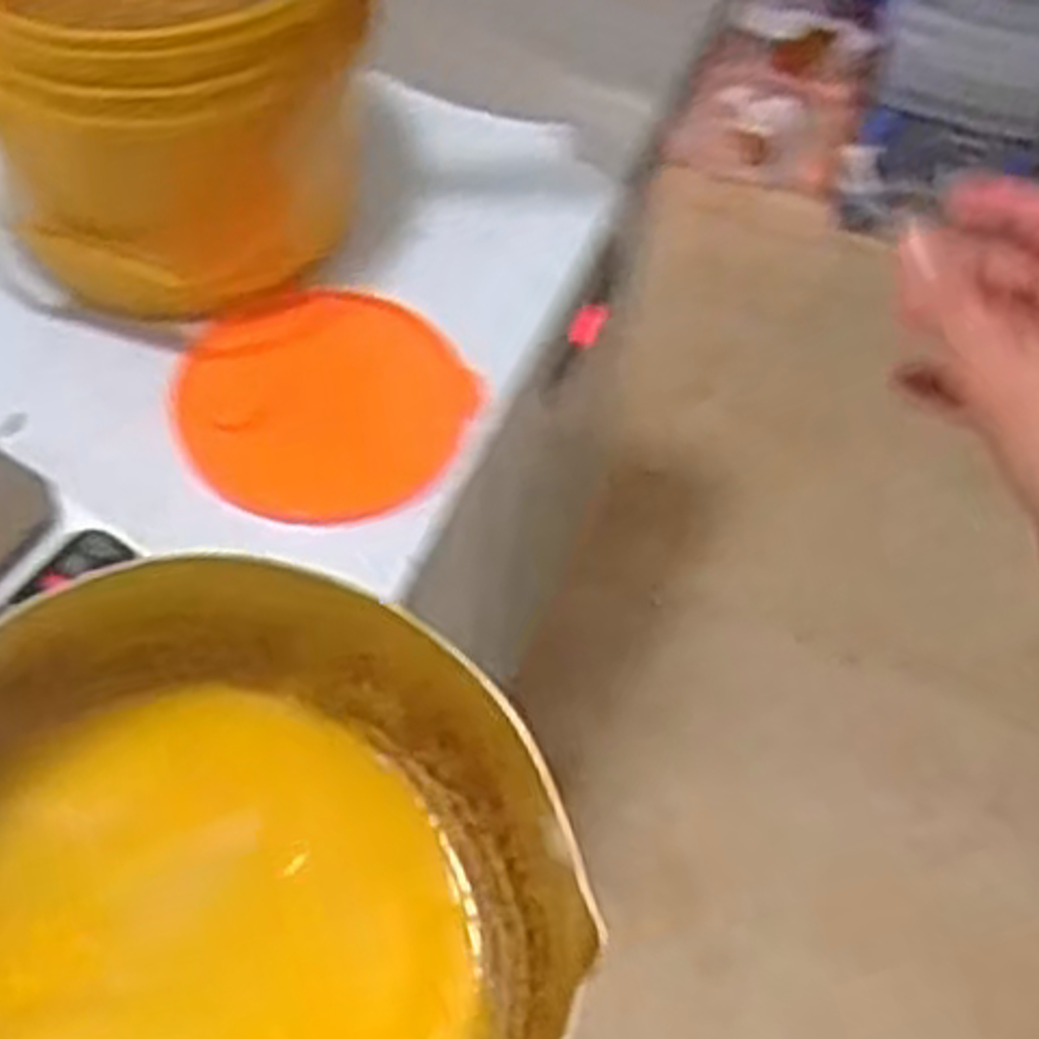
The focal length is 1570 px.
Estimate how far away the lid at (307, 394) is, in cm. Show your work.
Endpoints: (169, 406), (482, 406)
Actual size ≈ 16.9 cm
Size in the image = 482 - 169 = 313 px
Distance = focal length × actual size / size in the image = 1570 × 16.9 / 313 = 84.8 cm
